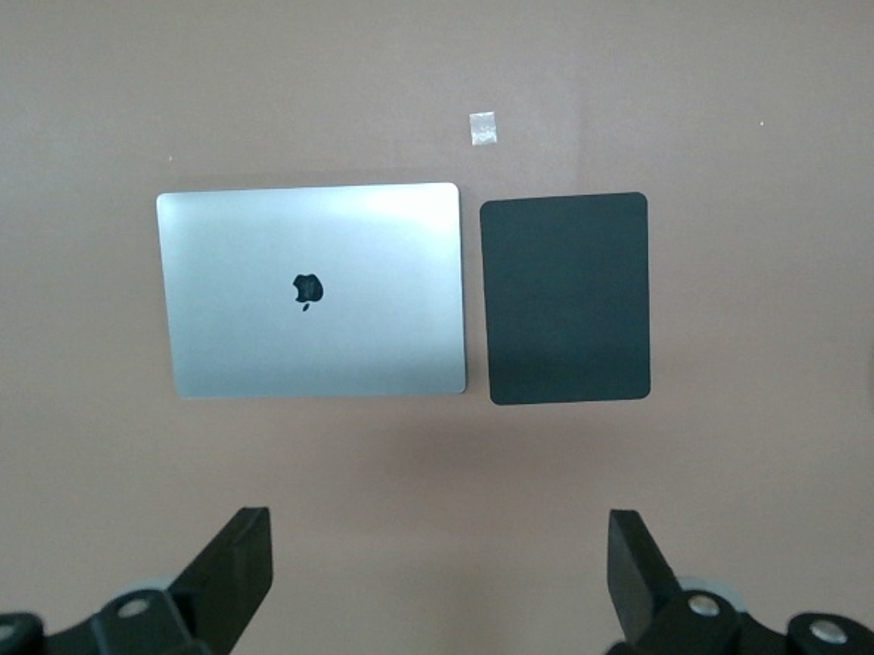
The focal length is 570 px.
- For a straight-on approach to the laptop @ column 306, row 292, what lateral and vertical repositioning does the gripper need first, in cm? Round it. Answer in a sentence.
- In the plane at right angles to the fingers, the tool must move to align with the laptop @ column 306, row 292 by 16cm to the left and 4cm up.
- Forward distance along the tool axis, fingertips to the laptop @ column 306, row 292, in cm? Round it. Answer in a sentence.
- The forward offset of the laptop @ column 306, row 292 from the gripper's fingertips along the tool axis is 41cm.
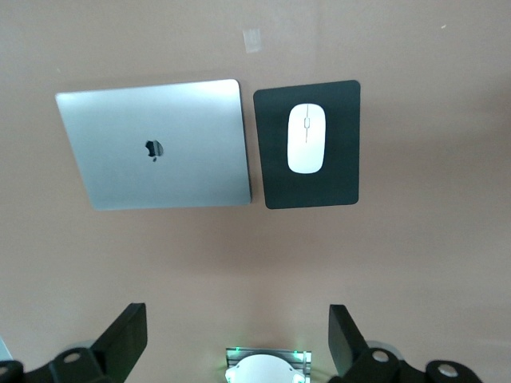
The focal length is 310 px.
- For a straight-on approach to the white mouse @ column 307, row 125, what lateral and vertical repositioning does the gripper need first, in cm? Round it. Answer in a sentence.
- In the plane at right angles to the fingers, the tool must move to align with the white mouse @ column 307, row 125 by 9cm to the right and 14cm up.
- Forward distance along the tool axis, fingertips to the laptop @ column 160, row 145, in cm? Round it. Answer in a sentence.
- The forward offset of the laptop @ column 160, row 145 from the gripper's fingertips along the tool axis is 36cm.
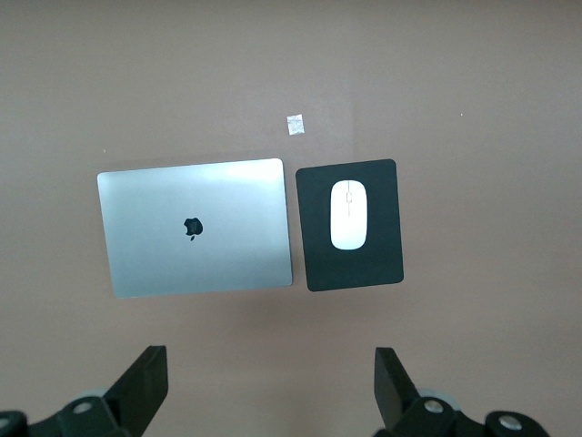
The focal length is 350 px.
- For a straight-on approach to the laptop @ column 203, row 228, what lateral and vertical repositioning does the gripper need first, in cm? Round it. Answer in a sentence.
- In the plane at right angles to the fingers, the tool must move to align with the laptop @ column 203, row 228 by 14cm to the left and 2cm up.
- Forward distance along the tool axis, fingertips to the laptop @ column 203, row 228, in cm? Round it. Answer in a sentence.
- The forward offset of the laptop @ column 203, row 228 from the gripper's fingertips along the tool axis is 42cm.
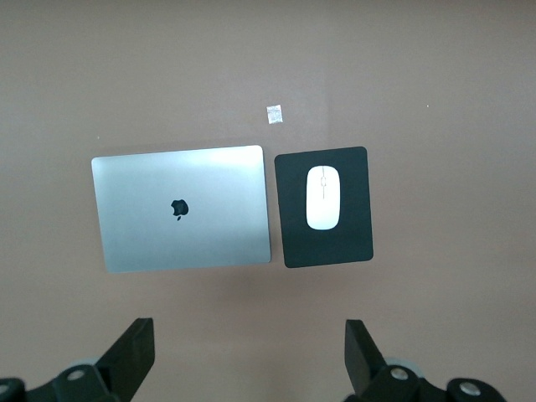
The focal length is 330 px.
- For a straight-on approach to the white mouse @ column 322, row 209, what lateral and vertical repositioning does the gripper need first, in cm? Round it. Answer in a sentence.
- In the plane at right angles to the fingers, the tool must move to align with the white mouse @ column 322, row 209 by 10cm to the right and 2cm up.
- Forward distance along the tool axis, fingertips to the white mouse @ column 322, row 209, in cm? Round it. Answer in a sentence.
- The forward offset of the white mouse @ column 322, row 209 from the gripper's fingertips along the tool axis is 42cm.
